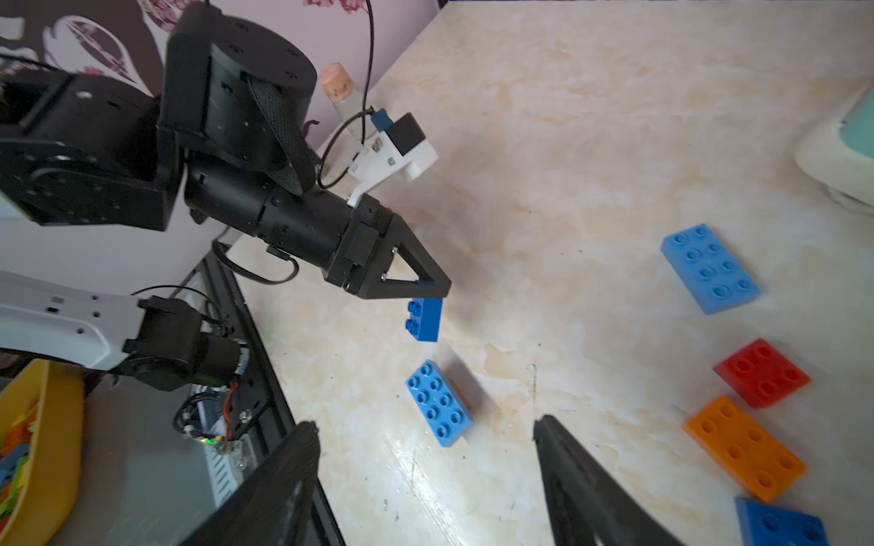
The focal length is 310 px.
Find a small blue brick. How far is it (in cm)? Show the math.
Location: (426, 308)
Edges: (420, 341), (425, 298)
Size in the image = √((425 − 420)² + (341 − 298)²) = 43 px
Physical size ≈ 3.9 cm
Distance from the camera = focal length × physical size / size in the image = 310 × 3.9 / 43 = 28.1 cm
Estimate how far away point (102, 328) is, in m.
0.30
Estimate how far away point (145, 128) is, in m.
0.19
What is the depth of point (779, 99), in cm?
30.8
